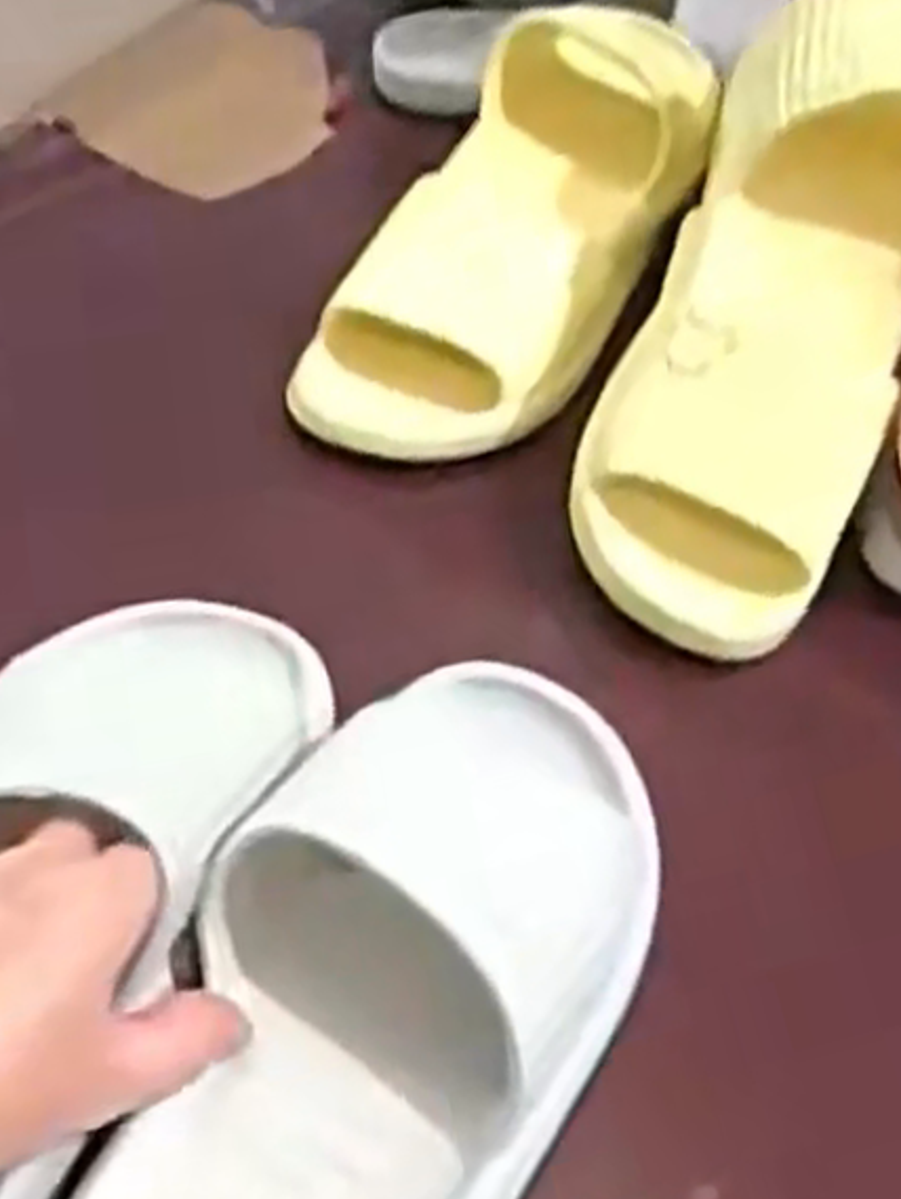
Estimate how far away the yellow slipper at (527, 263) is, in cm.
73.7
